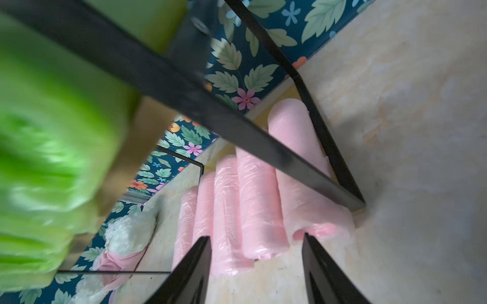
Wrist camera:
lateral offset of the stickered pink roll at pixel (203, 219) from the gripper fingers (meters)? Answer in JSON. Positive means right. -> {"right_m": -0.066}
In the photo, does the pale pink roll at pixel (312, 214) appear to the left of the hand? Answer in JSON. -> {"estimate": false}
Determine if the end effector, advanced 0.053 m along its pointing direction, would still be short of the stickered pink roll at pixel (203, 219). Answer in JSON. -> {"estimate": true}
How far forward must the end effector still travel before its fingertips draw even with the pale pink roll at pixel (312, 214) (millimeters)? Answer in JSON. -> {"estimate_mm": 26}
